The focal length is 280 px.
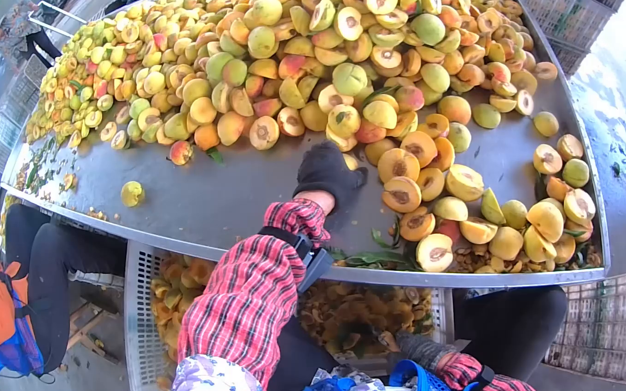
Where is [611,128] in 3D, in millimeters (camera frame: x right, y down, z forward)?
(1580, -361, 835)

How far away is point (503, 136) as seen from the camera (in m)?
0.490

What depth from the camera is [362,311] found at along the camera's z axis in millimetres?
608

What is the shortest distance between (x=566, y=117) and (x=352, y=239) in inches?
23.13

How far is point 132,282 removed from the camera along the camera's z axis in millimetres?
657

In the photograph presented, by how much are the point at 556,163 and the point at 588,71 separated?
1.483m

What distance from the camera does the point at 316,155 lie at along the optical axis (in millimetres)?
453

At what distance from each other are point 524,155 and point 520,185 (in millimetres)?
71

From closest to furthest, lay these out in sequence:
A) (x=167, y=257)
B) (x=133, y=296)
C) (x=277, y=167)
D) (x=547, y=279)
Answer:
(x=547, y=279) → (x=277, y=167) → (x=133, y=296) → (x=167, y=257)

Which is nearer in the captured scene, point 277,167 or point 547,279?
point 547,279

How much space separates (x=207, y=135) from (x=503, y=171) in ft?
2.012

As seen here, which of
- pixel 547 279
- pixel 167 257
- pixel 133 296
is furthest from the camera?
pixel 167 257

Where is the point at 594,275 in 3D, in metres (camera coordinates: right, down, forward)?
(0.504, 0.155, 0.306)

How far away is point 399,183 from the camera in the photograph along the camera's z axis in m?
0.438

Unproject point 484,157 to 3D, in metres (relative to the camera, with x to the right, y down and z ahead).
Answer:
(0.332, -0.074, 0.478)

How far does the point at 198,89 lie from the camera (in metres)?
0.548

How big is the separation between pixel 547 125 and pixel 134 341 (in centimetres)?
117.0

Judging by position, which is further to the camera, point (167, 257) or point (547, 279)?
point (167, 257)

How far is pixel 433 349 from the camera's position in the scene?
35.2 centimetres

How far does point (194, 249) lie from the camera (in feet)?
1.463

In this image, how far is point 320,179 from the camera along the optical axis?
411mm

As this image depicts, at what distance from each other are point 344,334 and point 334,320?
0.142 ft
